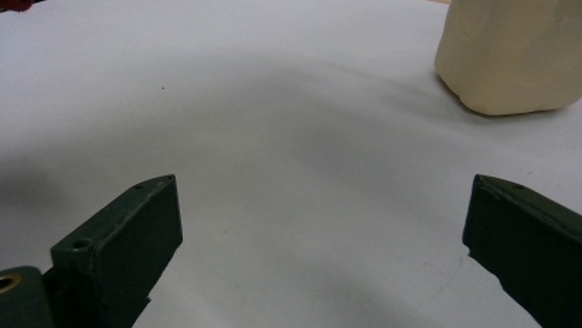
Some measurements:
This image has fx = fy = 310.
Looking at this photo, what's the depth of the cream plastic cup @ x=523, y=53, in centimetres? roughly 17.4 cm
Am I right that the point at x=285, y=279 is closer to the camera than the point at x=266, y=10, or not? yes
Guess how far the point at x=78, y=113 is from the lens. Answer in centimetres. roughly 24.9 cm
Compared with the point at x=469, y=144, is the point at x=578, y=229 farther from the camera? no
Could you tell me how far apart the point at x=150, y=72 and the cream plastic cup @ x=523, y=53 really are, in centimetres? roughly 28.9 cm
which one is more distant the point at x=234, y=146 or the point at x=150, y=72 the point at x=150, y=72
How long would a straight line from the point at x=234, y=146 to the point at x=78, y=113 be, in centimetres? roughly 14.2 cm
